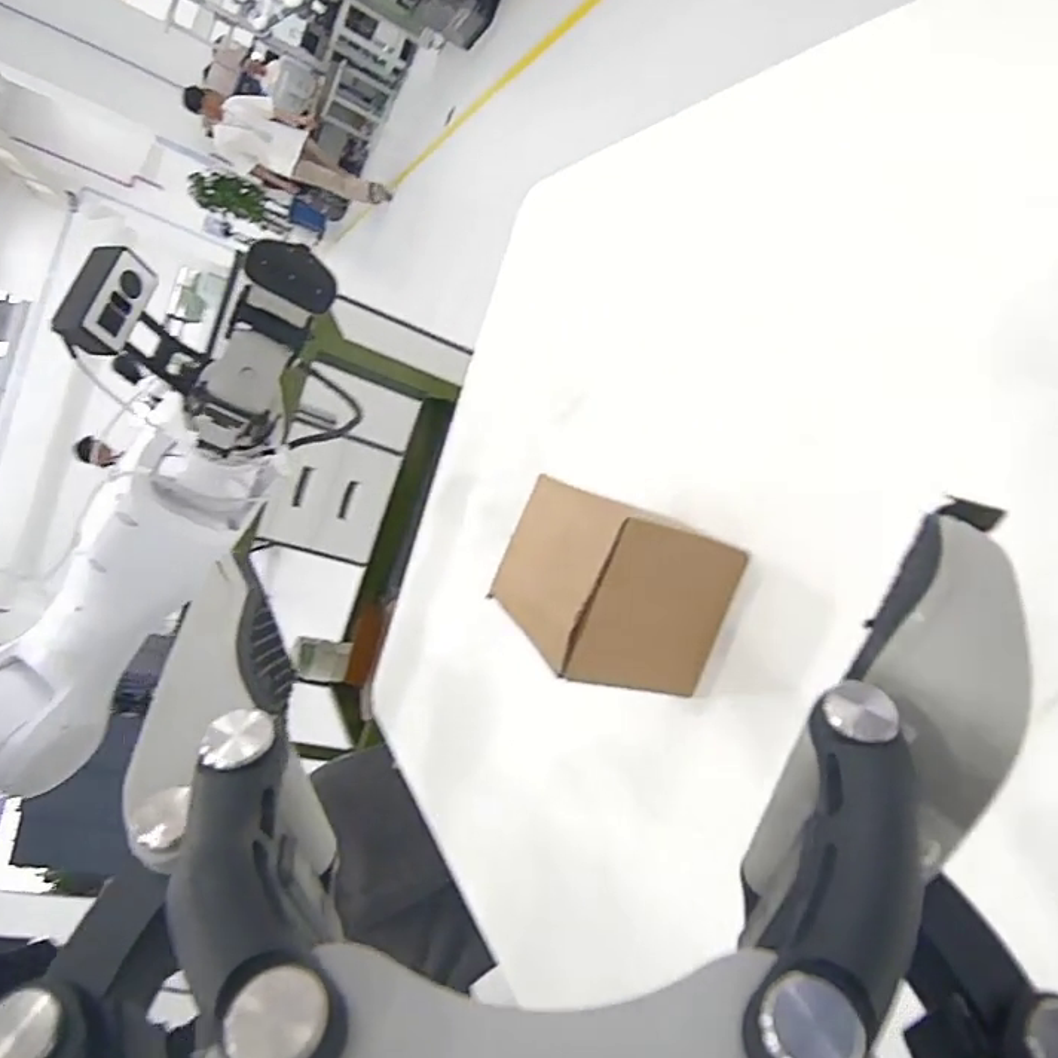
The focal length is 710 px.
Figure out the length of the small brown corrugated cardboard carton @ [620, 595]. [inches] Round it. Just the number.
5
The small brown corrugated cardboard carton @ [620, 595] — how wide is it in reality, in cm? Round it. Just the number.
8
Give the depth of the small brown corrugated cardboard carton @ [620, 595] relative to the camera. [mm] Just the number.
321
